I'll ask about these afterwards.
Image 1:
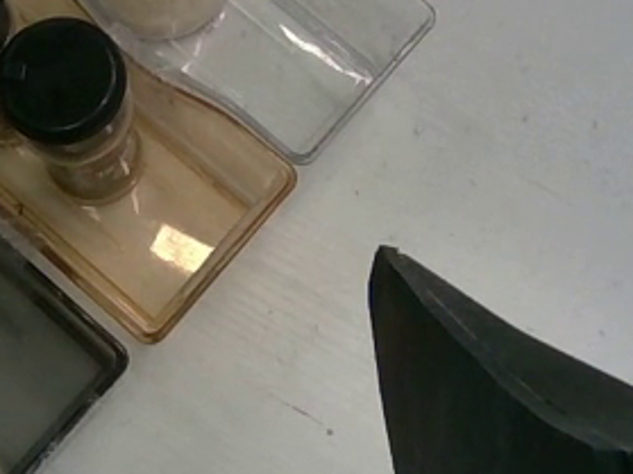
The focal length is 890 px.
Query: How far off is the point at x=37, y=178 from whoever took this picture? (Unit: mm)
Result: 360 millimeters
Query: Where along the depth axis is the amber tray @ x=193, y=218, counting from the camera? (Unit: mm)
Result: 369 millimeters
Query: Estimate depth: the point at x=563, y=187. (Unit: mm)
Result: 396 millimeters
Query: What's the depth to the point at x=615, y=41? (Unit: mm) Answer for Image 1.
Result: 411 millimeters
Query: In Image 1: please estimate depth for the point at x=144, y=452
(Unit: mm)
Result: 351 millimeters
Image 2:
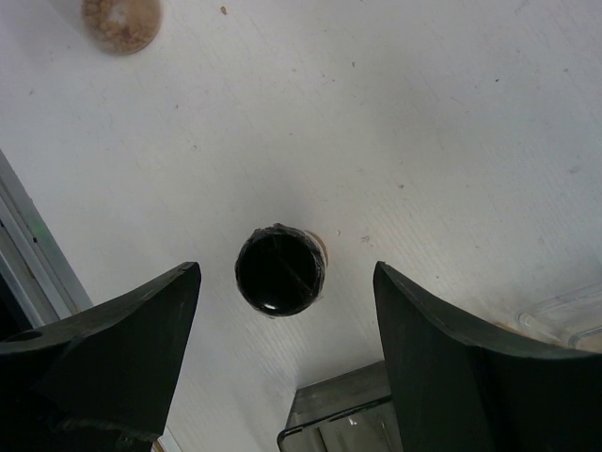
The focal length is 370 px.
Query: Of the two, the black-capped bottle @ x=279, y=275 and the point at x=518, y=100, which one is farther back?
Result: the point at x=518, y=100
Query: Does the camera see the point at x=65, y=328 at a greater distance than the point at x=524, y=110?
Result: no
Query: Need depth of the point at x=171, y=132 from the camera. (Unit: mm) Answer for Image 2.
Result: 277 millimeters
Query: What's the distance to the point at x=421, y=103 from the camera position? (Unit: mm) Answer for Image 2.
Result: 261 millimeters
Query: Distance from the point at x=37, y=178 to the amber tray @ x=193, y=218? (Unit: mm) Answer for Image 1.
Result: 68 millimeters
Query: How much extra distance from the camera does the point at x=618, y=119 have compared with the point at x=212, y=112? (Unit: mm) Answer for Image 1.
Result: 87 millimeters
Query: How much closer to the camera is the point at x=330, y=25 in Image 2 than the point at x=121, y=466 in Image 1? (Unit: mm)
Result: 82 millimeters
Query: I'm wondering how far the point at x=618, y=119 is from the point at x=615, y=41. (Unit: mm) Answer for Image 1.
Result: 36 millimeters
